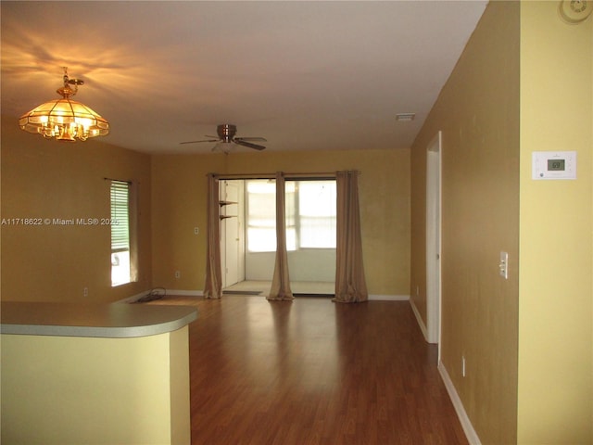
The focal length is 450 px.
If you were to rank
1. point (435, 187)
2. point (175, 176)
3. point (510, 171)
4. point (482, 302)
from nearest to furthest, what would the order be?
point (510, 171)
point (482, 302)
point (435, 187)
point (175, 176)

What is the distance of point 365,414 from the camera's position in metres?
3.12

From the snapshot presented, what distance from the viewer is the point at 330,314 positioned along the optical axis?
6379 millimetres

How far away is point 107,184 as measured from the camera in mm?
6625

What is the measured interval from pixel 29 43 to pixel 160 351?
212cm

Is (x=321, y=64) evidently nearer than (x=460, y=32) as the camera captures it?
No

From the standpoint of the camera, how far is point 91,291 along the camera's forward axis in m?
6.26

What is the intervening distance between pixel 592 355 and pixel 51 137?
333cm

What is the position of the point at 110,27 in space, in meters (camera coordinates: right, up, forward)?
(-1.06, 1.12, 2.57)

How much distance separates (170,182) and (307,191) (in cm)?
274

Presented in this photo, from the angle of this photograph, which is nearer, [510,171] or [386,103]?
[510,171]

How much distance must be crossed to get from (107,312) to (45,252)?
3.79 metres

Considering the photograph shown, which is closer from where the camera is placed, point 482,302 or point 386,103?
point 482,302

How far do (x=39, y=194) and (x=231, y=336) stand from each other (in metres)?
2.80

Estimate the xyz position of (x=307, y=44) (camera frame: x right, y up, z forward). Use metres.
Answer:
(0.07, 1.12, 2.83)

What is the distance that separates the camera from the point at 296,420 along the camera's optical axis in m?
3.05

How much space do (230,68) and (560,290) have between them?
8.35 ft

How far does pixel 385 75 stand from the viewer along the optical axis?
3.44m

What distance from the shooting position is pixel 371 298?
7457 mm

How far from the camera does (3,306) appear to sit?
2.34 m

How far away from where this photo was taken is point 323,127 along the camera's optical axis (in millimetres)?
5480

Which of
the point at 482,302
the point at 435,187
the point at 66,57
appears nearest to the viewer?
the point at 482,302

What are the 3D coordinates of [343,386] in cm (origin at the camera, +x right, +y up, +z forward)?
(38, -133, 364)
